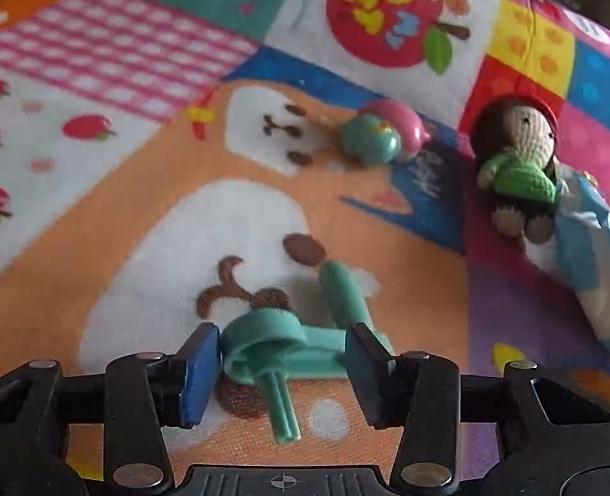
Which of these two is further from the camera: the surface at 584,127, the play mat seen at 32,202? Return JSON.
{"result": "surface at 584,127"}
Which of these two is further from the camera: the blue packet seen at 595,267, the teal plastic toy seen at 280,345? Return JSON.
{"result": "blue packet"}
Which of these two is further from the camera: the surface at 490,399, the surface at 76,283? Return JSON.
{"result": "surface at 76,283"}
